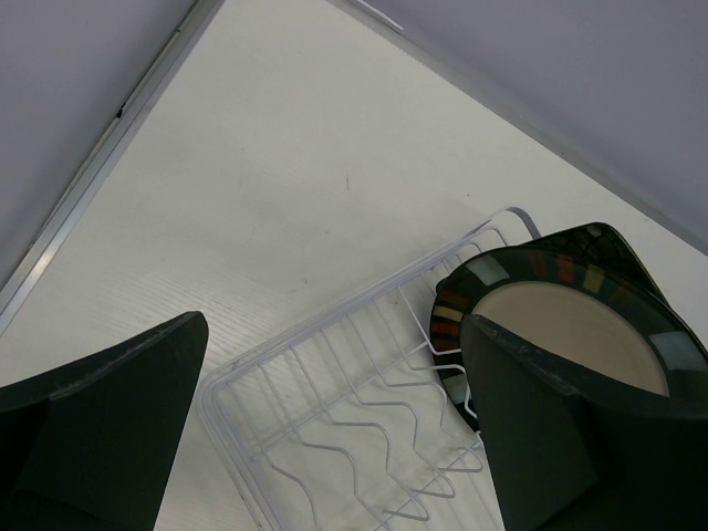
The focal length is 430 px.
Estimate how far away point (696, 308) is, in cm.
60.1
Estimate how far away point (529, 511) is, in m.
0.095
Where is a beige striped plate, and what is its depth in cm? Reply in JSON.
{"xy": [564, 326], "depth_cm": 32.4}
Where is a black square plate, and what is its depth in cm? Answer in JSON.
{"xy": [604, 235], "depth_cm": 27.1}
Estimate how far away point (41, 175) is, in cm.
34.1
